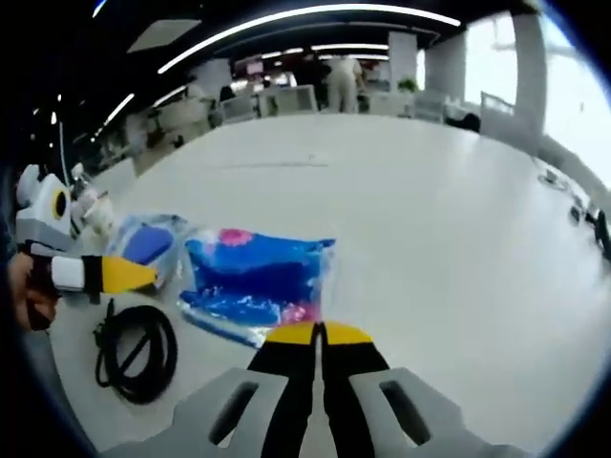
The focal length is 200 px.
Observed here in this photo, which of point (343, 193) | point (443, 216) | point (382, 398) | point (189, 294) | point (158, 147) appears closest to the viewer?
point (382, 398)

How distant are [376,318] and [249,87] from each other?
371.5 cm

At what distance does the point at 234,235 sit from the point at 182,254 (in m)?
0.080

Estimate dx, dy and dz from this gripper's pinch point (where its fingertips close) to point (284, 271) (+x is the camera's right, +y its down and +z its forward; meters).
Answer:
(-0.034, -0.026, 0.019)

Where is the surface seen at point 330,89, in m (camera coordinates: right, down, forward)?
(0.183, -1.771, 2.043)

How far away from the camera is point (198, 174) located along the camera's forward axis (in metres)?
0.399

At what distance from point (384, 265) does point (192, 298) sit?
0.178 m

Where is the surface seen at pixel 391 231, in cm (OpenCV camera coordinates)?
(8.2, -0.1, 20.8)

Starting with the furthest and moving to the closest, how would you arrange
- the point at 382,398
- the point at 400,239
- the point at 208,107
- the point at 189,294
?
the point at 208,107 → the point at 400,239 → the point at 189,294 → the point at 382,398

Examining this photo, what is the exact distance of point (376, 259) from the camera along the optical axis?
0.595ft

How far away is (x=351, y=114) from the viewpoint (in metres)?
0.738

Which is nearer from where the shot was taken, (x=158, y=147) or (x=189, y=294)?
(x=189, y=294)

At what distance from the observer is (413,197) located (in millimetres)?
254

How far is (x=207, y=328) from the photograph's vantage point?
13.8 centimetres

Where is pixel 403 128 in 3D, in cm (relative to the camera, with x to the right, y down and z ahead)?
(28.7, -34.3, 55.9)

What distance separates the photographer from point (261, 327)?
13.4 cm

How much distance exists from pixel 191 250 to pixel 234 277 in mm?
55

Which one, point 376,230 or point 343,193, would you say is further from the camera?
point 343,193

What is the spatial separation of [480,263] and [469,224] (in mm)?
65

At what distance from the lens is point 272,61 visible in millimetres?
2373

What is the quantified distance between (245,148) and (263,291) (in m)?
0.458

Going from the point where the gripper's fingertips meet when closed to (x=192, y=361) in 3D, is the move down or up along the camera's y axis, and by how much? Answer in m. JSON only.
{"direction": "down", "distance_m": 0.047}

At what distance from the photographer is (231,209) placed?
0.266 meters

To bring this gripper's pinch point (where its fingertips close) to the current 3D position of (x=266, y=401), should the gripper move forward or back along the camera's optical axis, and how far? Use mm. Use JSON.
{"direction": "back", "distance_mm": 84}

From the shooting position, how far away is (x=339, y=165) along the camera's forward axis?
0.342 m

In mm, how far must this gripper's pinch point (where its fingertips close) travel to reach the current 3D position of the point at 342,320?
19

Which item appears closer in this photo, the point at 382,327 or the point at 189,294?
the point at 382,327
